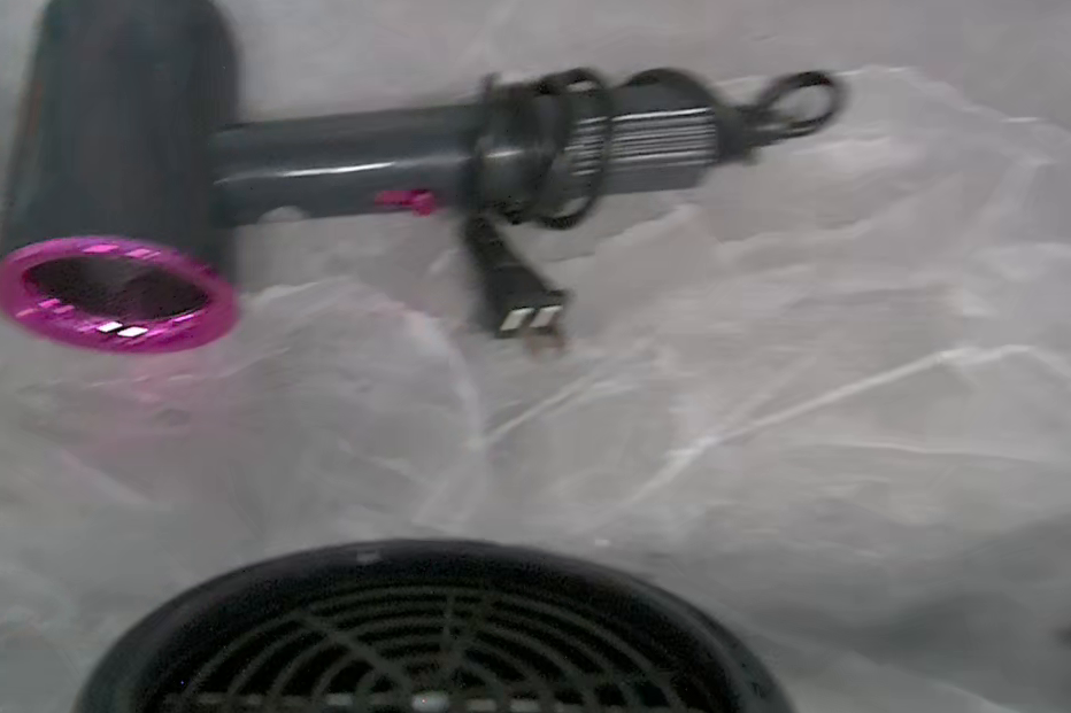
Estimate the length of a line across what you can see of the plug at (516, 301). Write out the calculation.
True size ≈ 4.2 cm
Edges: (471, 259), (562, 345)
Size in pixels = √((562 − 471)² + (345 − 259)²) = 125 px
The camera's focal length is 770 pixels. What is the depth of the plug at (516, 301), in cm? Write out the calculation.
Depth = focal length × true size ÷ size in pixels = 770 × 4.2 ÷ 125 = 25.9 cm
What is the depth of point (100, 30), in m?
0.254
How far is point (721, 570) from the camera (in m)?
0.229
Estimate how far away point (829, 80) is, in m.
0.282
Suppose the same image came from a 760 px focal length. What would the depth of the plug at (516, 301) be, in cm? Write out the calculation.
Depth = focal length × true size ÷ size in pixels = 760 × 4.2 ÷ 125 = 25.5 cm
